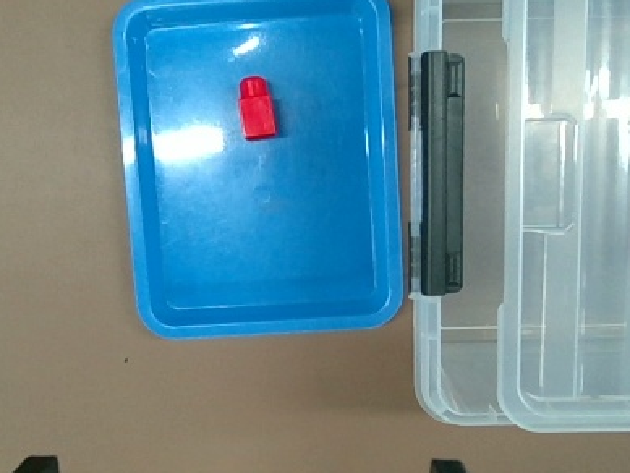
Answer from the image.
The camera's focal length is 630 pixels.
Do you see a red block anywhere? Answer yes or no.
Yes.
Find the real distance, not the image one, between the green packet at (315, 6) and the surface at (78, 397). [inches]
Not in this picture.
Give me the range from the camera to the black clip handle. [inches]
17.8
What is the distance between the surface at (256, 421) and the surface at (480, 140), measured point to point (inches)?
14.4
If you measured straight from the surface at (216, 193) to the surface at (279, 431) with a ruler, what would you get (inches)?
10.1
